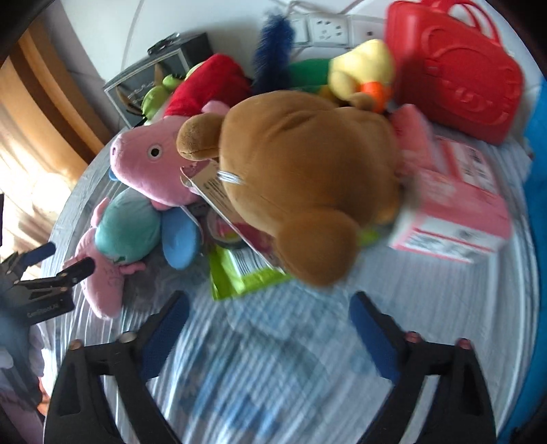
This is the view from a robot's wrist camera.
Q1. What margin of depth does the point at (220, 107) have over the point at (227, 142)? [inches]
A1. Estimated 2.9 in.

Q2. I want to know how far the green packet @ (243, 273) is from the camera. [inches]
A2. About 7.3 in.

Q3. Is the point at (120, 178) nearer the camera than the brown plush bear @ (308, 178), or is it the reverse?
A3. The brown plush bear @ (308, 178) is closer to the camera.

